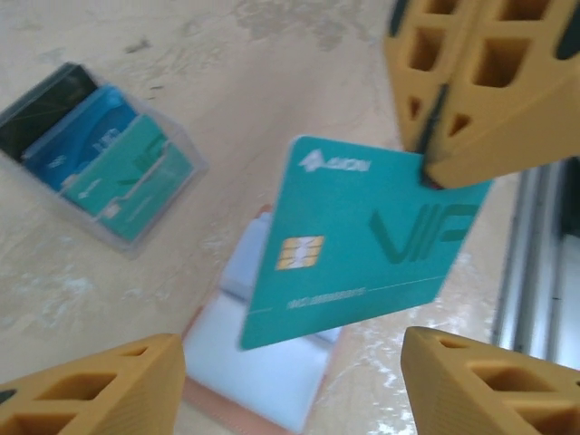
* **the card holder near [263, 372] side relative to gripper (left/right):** left
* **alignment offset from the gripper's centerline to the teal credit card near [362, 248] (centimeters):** 1.9 to the right and 2.4 up
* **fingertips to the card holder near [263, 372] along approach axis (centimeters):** 9.7
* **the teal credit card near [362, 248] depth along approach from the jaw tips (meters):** 0.010
